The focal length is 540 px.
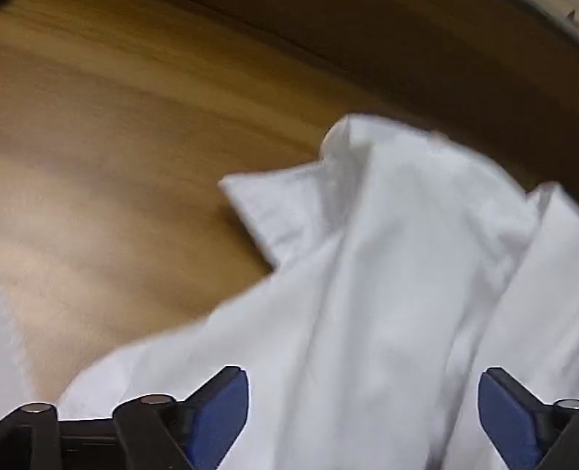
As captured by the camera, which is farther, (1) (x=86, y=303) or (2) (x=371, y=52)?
(2) (x=371, y=52)

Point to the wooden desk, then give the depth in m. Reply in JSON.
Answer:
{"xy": [103, 146], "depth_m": 0.284}

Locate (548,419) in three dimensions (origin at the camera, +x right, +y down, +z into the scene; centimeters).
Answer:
(4.4, 3.2, 8.2)

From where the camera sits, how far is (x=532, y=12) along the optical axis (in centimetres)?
32.2

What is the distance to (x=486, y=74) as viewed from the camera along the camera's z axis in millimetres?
373

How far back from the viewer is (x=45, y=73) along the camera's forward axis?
0.29m

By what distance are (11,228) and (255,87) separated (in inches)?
7.31

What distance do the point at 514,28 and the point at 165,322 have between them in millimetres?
294

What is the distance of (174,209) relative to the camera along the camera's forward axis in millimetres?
285

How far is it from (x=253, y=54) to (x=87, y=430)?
32.6 centimetres

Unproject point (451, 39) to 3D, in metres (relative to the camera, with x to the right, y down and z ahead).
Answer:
(0.110, -0.138, 0.353)

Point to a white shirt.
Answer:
(416,292)

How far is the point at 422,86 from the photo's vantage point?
0.39 metres

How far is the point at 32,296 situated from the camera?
22.9 centimetres

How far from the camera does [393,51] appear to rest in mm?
369

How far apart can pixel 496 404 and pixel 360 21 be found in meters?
0.31

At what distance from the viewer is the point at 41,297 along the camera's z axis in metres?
0.23

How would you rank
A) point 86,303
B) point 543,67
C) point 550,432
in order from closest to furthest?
point 550,432
point 86,303
point 543,67

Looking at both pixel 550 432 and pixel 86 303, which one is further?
pixel 86 303
